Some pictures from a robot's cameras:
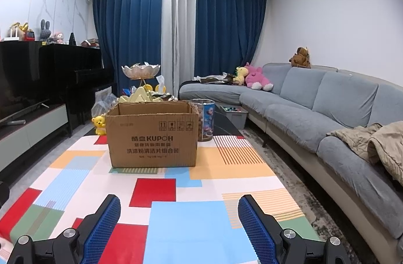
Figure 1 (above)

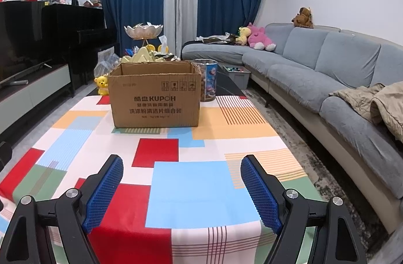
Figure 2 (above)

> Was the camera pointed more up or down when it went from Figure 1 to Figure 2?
down
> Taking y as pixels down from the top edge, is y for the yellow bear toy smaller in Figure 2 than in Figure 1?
yes
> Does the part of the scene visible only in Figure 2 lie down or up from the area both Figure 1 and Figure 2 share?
down
